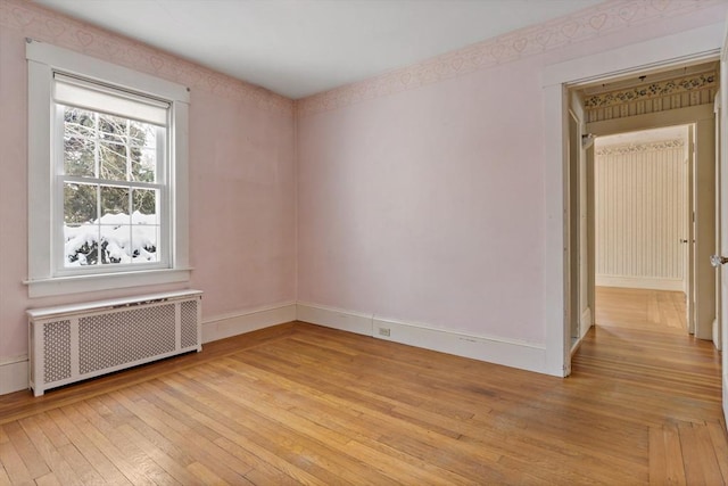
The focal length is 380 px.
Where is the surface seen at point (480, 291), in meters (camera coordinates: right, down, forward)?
(1.07, 0.45, 3.49)

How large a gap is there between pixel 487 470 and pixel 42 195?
3559 millimetres

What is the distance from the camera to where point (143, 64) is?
3.50 meters

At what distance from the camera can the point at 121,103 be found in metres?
3.40

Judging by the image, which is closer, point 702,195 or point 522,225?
point 522,225

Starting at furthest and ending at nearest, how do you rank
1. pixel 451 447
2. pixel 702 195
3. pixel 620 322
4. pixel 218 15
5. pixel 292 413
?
pixel 620 322
pixel 702 195
pixel 218 15
pixel 292 413
pixel 451 447

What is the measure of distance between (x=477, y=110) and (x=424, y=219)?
1.11 m

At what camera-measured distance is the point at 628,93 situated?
4.16 meters

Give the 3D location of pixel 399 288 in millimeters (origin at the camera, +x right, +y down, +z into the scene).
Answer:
(382, 485, 4051)

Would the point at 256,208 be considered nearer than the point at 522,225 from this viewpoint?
No

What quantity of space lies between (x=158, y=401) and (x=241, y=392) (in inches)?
21.7

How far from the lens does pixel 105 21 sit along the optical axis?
3.05 metres

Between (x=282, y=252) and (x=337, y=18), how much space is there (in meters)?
2.77

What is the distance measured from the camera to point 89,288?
3.17 metres

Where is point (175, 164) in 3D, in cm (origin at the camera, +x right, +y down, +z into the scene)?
(-185, -77, 375)

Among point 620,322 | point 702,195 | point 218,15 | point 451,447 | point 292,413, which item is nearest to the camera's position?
point 451,447

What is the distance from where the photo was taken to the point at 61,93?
305 cm

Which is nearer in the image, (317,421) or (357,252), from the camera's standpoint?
(317,421)

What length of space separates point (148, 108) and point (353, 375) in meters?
3.09

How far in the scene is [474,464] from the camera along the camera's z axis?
1895mm

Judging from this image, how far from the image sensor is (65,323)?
112 inches

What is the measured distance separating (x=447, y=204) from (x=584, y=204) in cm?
185

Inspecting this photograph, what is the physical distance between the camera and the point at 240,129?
4.35 meters
